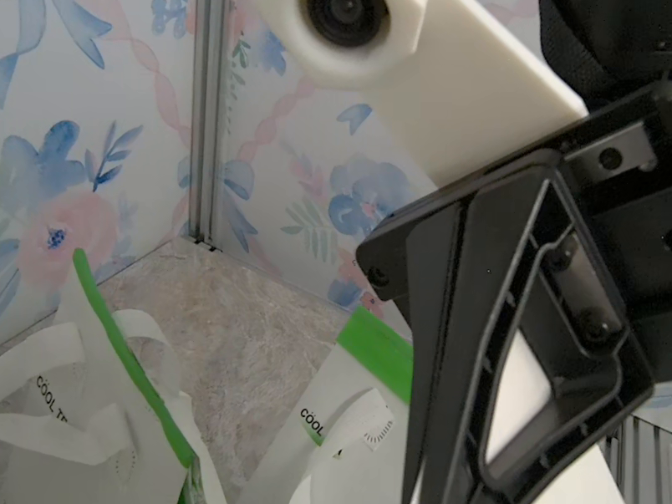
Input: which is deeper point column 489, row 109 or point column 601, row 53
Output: point column 601, row 53
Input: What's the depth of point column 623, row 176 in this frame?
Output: 13.7 centimetres
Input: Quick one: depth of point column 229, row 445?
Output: 63.1 centimetres
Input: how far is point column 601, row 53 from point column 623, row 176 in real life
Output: 6.5 centimetres
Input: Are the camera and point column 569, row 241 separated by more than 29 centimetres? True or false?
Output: false
